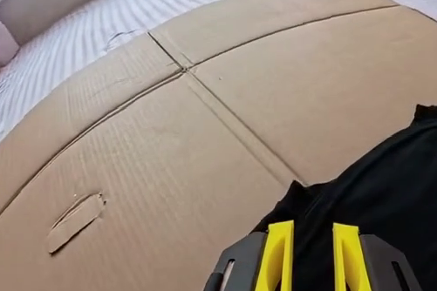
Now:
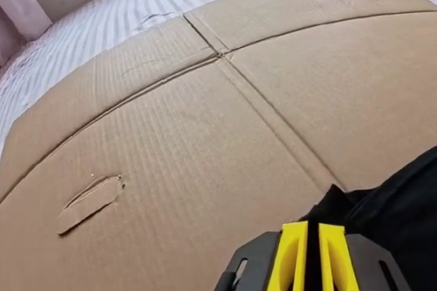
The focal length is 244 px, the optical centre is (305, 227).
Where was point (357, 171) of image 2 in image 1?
[315, 166]
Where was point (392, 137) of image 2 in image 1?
[349, 132]
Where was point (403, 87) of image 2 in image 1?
[358, 84]
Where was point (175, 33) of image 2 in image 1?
[141, 51]
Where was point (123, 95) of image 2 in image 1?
[96, 116]
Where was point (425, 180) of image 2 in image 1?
[380, 169]
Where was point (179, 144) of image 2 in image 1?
[153, 158]
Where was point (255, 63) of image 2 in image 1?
[218, 74]
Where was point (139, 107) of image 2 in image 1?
[112, 126]
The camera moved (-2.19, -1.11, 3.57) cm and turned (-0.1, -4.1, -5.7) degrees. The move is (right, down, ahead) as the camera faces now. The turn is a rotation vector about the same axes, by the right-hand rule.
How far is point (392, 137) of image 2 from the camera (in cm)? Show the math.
In image 1: (349, 132)
Lens distortion: too large to triangulate
Depth by eye ≈ 40.8 cm
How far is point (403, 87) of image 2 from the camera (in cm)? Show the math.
In image 1: (358, 84)
Lens distortion: too large to triangulate
Depth by eye ≈ 46.5 cm
